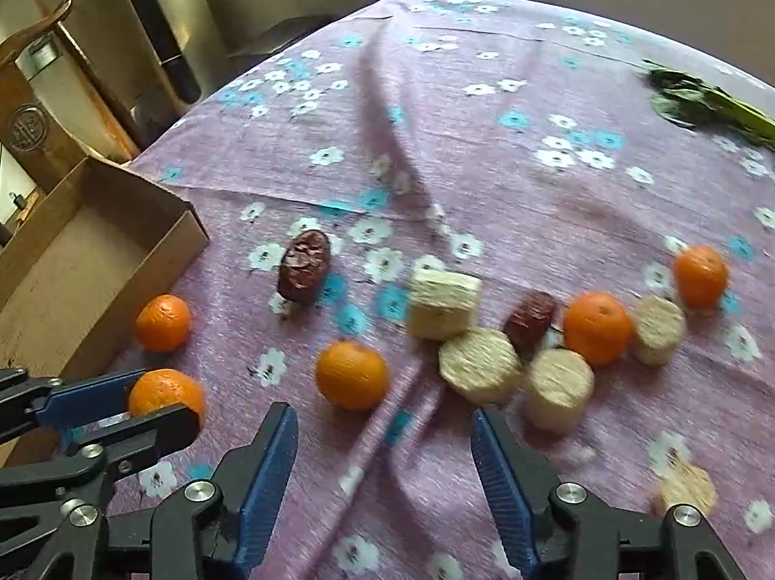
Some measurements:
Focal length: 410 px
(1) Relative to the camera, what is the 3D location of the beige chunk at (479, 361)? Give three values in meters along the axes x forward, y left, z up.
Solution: [0.170, -0.041, -0.024]
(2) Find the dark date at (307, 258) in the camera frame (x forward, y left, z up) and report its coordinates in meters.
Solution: [0.222, 0.040, 0.026]
